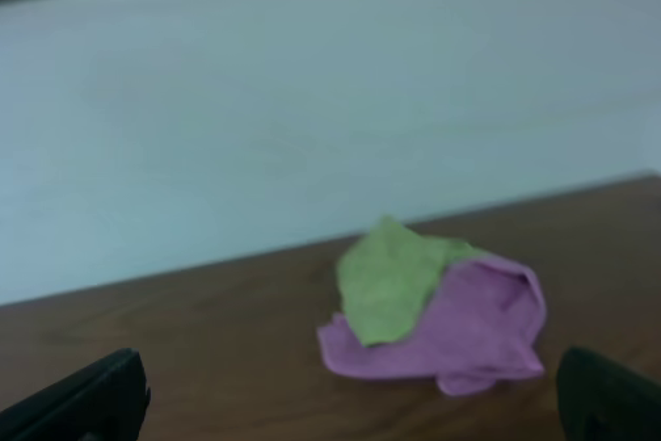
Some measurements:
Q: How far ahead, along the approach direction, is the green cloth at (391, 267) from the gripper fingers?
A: about 34.0cm
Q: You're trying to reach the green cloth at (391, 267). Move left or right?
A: right
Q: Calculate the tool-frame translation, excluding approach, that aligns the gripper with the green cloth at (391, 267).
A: 4.9cm right, then 16.8cm down
